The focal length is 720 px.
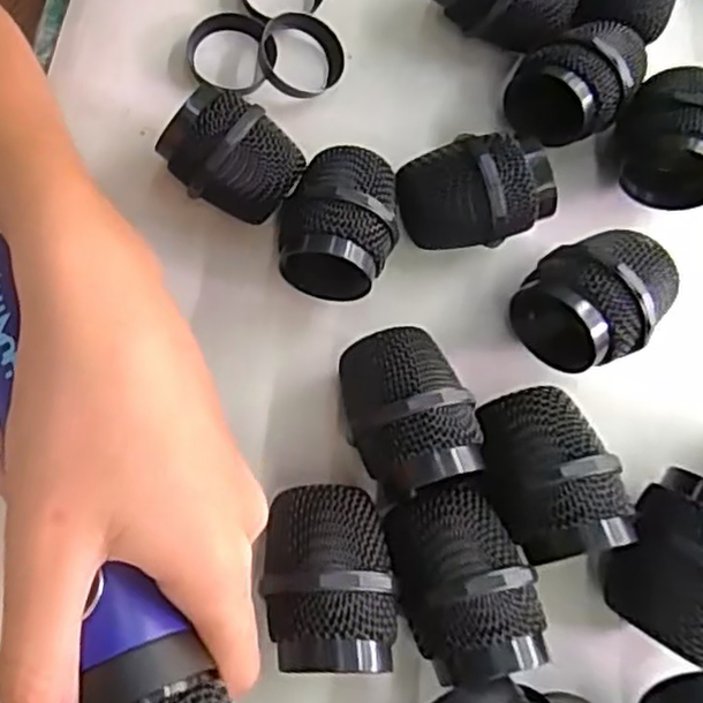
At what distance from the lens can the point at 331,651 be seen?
26.1cm

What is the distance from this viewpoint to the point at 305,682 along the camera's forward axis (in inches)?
11.82

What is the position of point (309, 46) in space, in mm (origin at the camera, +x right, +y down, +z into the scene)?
(-21, -158, 355)

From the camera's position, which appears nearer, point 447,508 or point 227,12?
point 447,508

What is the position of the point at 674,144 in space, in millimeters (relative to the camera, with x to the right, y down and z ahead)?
(134, -91, 331)

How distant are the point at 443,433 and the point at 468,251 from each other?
0.095 metres

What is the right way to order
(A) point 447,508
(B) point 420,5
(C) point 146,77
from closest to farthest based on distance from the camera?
(A) point 447,508
(C) point 146,77
(B) point 420,5

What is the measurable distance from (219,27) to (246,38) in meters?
0.015

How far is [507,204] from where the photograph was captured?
1.013 feet

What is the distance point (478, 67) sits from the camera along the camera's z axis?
0.367m

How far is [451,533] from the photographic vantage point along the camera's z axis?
28.1 centimetres

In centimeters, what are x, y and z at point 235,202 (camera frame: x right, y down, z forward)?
(-5.0, -6.5, 30.4)

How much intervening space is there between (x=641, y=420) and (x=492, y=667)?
0.416 ft

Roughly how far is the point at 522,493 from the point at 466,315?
87 mm

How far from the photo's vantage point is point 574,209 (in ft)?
1.181

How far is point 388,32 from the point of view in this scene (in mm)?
368

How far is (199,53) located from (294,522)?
9.10 inches

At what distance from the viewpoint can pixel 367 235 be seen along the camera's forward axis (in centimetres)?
28.9

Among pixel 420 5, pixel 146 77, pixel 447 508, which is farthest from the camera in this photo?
pixel 420 5

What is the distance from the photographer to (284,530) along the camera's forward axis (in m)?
0.276

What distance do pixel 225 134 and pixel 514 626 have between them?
7.99 inches

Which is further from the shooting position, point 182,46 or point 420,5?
point 420,5
